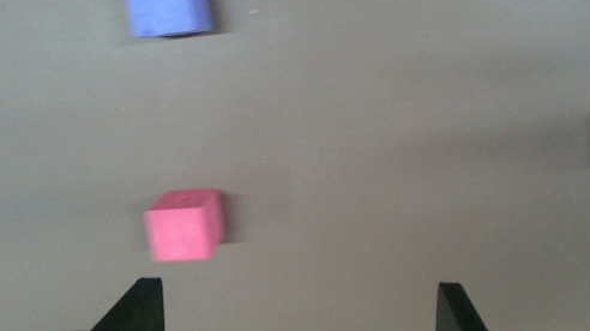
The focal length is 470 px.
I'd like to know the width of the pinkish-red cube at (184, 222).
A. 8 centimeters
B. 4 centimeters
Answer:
A. 8 centimeters
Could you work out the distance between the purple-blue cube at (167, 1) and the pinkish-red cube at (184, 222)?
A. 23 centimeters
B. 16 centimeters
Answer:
A. 23 centimeters
